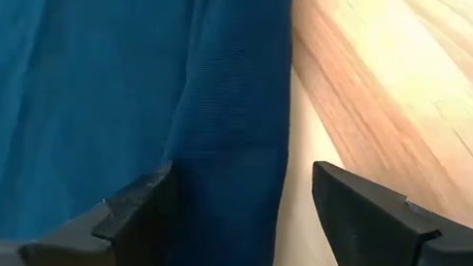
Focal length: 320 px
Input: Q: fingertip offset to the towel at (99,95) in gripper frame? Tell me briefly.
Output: Approximately 7.6 centimeters left, 1.3 centimeters up and 7.3 centimeters forward.
